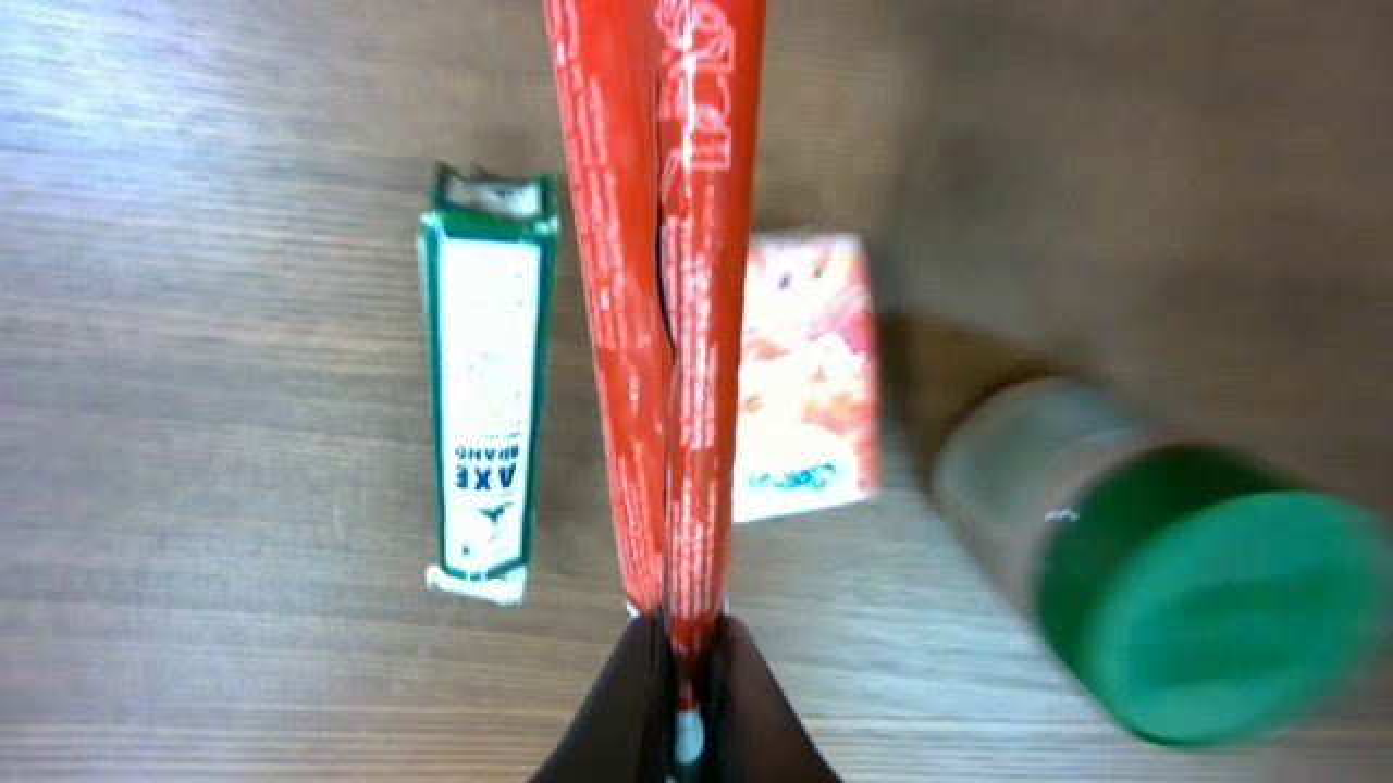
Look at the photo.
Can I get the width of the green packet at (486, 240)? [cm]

2.6 cm

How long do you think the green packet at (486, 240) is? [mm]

113 mm

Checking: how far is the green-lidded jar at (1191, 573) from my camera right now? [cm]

14.7 cm

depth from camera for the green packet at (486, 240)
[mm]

164 mm

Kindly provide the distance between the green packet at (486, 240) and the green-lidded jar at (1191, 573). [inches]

6.7 in

